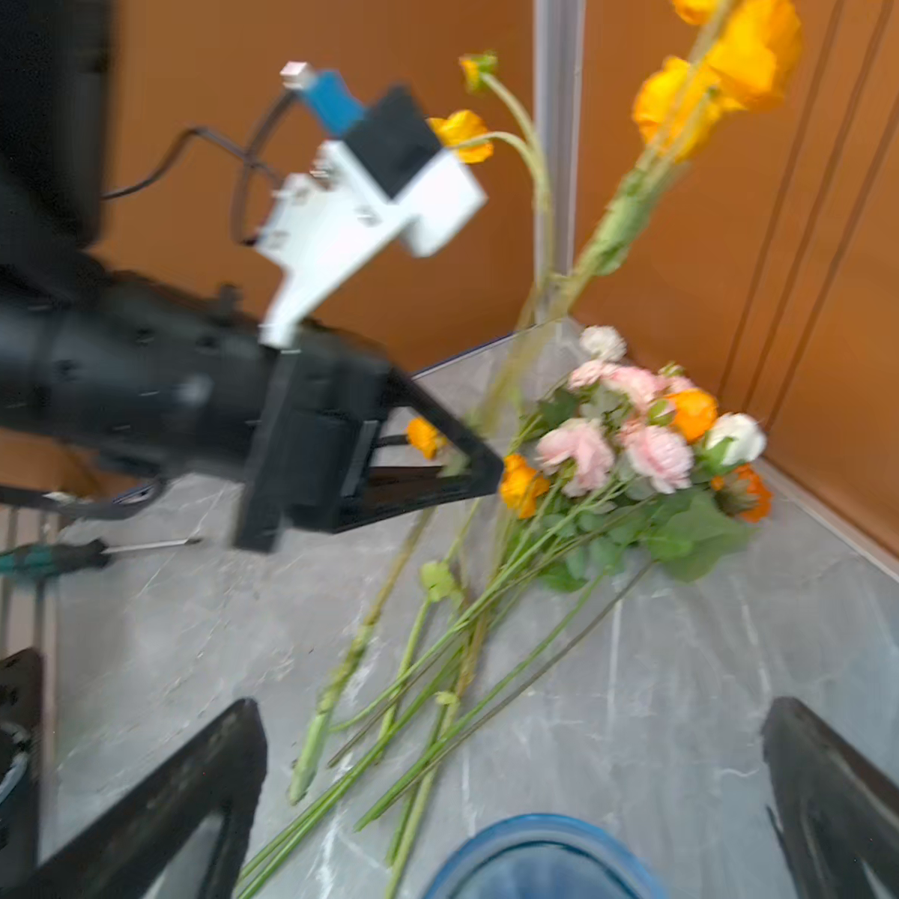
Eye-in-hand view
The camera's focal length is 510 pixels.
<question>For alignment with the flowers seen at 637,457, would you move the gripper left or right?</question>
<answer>right</answer>
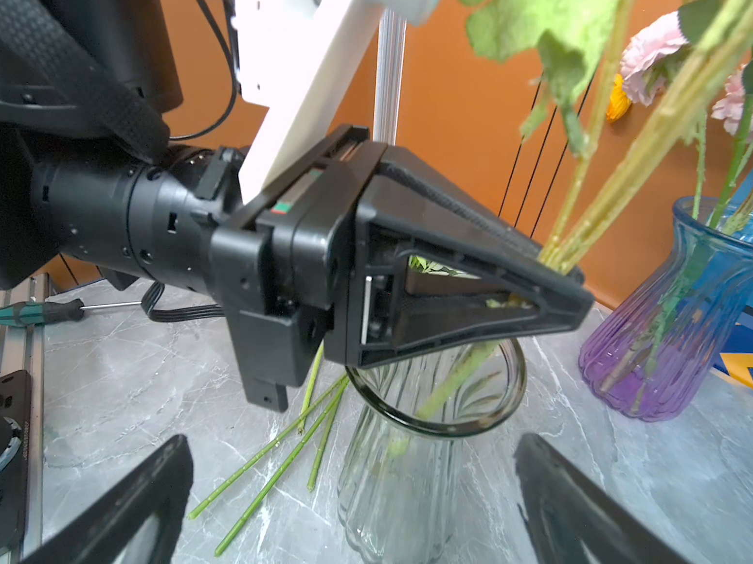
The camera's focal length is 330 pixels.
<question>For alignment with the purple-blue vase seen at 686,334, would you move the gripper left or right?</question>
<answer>right</answer>
